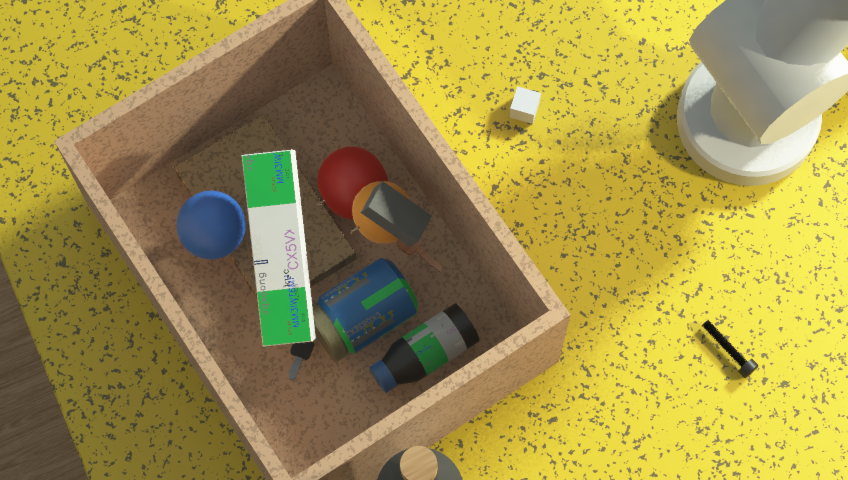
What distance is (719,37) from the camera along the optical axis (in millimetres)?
1771

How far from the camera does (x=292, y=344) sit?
1.877 meters

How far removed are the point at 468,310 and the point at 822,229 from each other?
0.364 m

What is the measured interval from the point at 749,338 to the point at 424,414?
36.9cm

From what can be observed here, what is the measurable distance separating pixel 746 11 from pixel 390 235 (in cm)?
39.1

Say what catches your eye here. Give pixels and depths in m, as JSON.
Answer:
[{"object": "box", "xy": [278, 247], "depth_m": 1.784}, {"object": "key", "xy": [299, 355], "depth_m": 1.870}]

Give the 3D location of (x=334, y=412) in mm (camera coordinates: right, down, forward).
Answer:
(-87, 167, 1856)

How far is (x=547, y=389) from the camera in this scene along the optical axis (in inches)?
73.41

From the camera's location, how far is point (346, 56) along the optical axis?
188.1cm

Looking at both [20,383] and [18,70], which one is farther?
[20,383]

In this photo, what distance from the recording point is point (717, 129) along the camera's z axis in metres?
1.909

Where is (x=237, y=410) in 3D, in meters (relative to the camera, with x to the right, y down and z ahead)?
(-0.164, 0.150, 1.686)

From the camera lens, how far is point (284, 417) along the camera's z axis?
1854 mm

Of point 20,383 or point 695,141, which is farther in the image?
point 20,383

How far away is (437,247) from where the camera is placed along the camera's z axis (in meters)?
1.907

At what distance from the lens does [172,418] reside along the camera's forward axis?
1.858 meters

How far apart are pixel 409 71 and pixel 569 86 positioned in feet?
0.540
